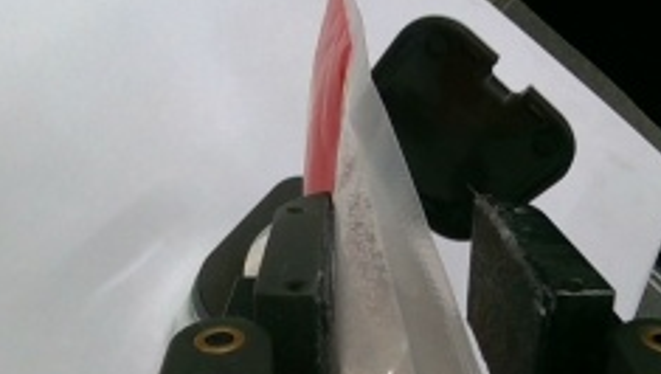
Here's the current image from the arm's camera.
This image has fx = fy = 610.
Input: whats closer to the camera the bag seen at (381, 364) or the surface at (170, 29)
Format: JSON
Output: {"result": "bag seen at (381, 364)"}
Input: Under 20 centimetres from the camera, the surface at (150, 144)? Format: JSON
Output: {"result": false}
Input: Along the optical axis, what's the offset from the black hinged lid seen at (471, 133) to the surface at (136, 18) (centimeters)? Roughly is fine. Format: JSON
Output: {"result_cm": 14}
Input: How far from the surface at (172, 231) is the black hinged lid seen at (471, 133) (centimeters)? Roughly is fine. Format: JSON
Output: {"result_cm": 16}
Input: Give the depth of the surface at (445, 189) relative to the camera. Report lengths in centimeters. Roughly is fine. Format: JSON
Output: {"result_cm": 22}
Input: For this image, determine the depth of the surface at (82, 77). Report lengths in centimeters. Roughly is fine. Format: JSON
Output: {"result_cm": 32}
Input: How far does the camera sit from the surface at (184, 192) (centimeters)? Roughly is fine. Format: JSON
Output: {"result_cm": 31}
